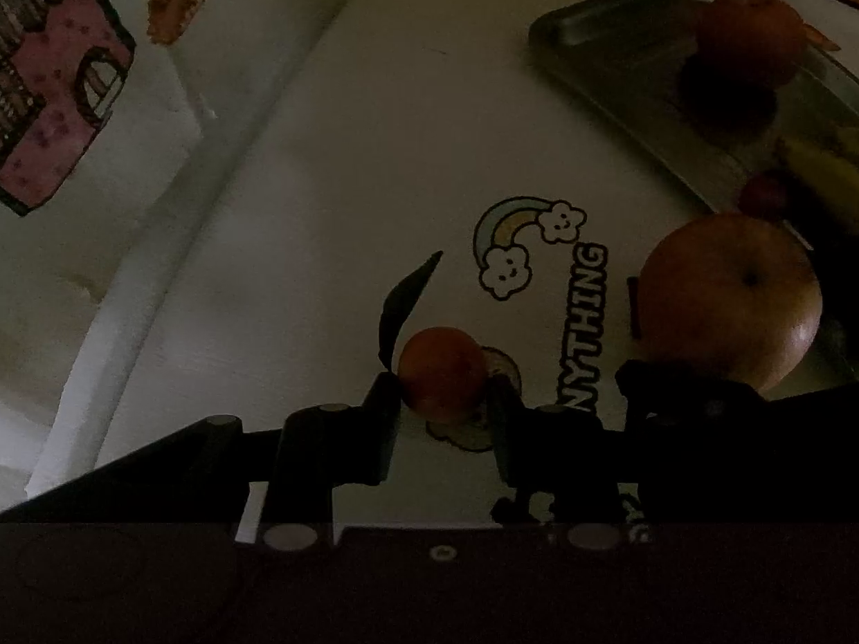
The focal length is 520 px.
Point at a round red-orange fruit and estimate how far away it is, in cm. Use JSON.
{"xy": [443, 366], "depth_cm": 14.9}
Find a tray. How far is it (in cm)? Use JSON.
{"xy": [619, 50], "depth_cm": 28.0}
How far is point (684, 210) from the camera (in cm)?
21.8
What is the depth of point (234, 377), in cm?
18.0
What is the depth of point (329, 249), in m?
0.210
